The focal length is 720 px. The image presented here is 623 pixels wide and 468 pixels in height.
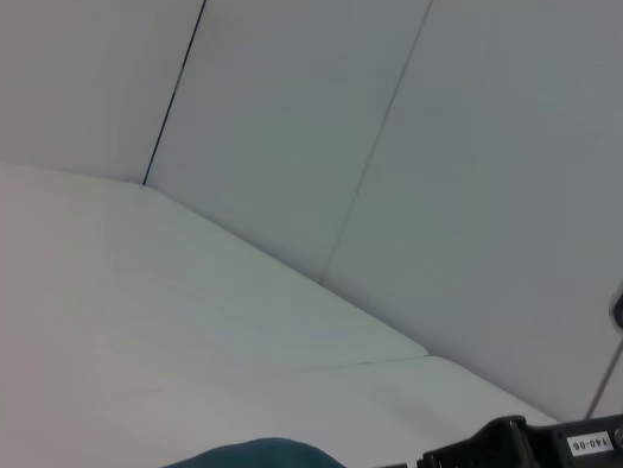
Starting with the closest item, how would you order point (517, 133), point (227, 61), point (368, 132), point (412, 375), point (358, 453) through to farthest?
1. point (358, 453)
2. point (412, 375)
3. point (517, 133)
4. point (368, 132)
5. point (227, 61)

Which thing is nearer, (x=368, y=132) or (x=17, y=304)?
(x=17, y=304)

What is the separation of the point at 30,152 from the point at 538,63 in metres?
0.699

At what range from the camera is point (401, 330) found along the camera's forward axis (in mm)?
954

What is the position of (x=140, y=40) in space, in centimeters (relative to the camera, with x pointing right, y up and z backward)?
(-26.3, 29.8, -111.3)

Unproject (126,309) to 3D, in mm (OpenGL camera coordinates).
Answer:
(-166, -68, -649)

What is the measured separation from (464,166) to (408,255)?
0.448ft

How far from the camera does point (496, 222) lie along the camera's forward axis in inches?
35.26

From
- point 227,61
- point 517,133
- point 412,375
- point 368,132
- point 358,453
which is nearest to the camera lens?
point 358,453

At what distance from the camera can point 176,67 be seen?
3.906ft

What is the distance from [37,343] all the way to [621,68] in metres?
0.682

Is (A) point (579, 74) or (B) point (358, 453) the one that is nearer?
(B) point (358, 453)

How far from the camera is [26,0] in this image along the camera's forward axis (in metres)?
0.947

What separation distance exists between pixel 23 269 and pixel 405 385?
0.387 m

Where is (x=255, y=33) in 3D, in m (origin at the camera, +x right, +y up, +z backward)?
(-0.087, 0.313, -1.127)

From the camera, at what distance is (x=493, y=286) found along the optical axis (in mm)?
892

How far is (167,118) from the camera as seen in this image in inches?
47.77

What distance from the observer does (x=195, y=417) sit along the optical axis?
50.6 centimetres

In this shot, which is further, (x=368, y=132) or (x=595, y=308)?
(x=368, y=132)

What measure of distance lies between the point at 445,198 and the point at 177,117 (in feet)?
1.651

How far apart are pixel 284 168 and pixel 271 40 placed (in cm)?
20.1

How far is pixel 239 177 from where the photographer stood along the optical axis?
1128 mm

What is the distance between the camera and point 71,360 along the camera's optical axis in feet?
1.702
